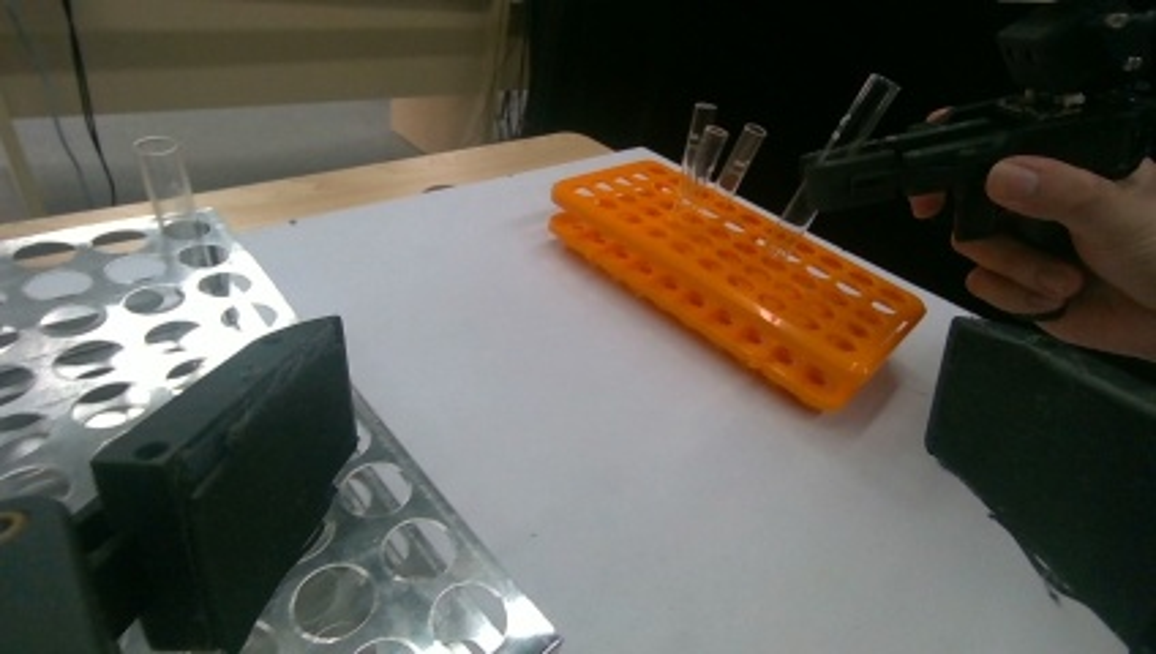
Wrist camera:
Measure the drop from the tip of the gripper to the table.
~157 mm
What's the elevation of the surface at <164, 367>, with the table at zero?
~74 mm
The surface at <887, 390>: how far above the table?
~0 mm
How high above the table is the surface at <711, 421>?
~0 mm
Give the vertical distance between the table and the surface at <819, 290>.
~49 mm
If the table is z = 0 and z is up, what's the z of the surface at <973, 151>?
~163 mm
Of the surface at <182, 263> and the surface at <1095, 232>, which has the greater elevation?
the surface at <1095, 232>
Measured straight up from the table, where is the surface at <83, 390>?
~74 mm
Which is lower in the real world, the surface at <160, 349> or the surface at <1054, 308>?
the surface at <160, 349>
